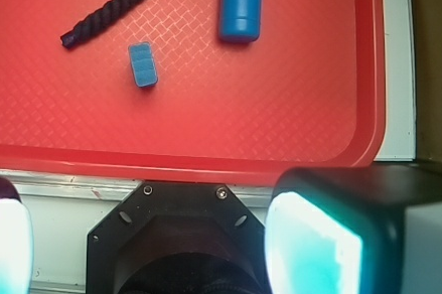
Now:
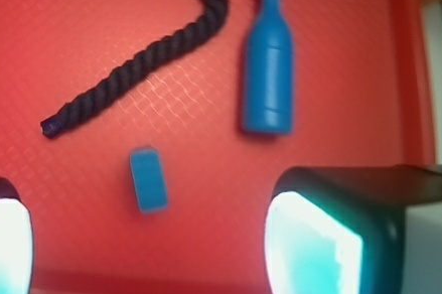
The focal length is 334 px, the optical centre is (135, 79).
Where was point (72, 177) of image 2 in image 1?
[87, 80]
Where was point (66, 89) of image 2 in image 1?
[79, 11]
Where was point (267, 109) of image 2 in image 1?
[238, 17]
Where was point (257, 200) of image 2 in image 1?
[232, 94]
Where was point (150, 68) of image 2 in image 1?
out of view
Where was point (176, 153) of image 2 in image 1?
[168, 59]
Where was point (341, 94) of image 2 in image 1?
[305, 10]
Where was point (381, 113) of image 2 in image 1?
[339, 26]
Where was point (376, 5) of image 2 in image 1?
out of view
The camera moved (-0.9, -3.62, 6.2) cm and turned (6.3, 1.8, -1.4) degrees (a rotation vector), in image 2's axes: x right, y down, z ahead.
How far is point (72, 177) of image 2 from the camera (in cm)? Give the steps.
In image 1: (87, 80)
Lens distortion: small
With the camera's turn undone = (87, 80) rotated by (-6.3, -1.8, 1.4) degrees = (75, 116)
Parallax in y = 116 - 177 = -61 px
Pixels from centre = 116 - 79 = 37 px
Depth = (focal length · move down - pixels from centre · move ahead) / parallax = (334 · (-3.62) - 37 · 6.2) / (-61) = (-1209.08 - 229.4) / (-61) = -1438.48 / (-61) = 23.6 cm
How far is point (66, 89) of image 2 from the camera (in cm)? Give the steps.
In image 1: (79, 11)
Lens distortion: small
With the camera's turn undone = (79, 11) rotated by (-6.3, -1.8, 1.4) degrees = (70, 47)
Parallax in y = 47 - 89 = -42 px
Pixels from centre = 47 - 79 = -32 px
Depth = (focal length · move down - pixels from centre · move ahead) / parallax = (334 · (-3.62) - (-32) · 6.2) / (-42) = (-1209.08 - (-198.4)) / (-42) = -1010.68 / (-42) = 24.1 cm
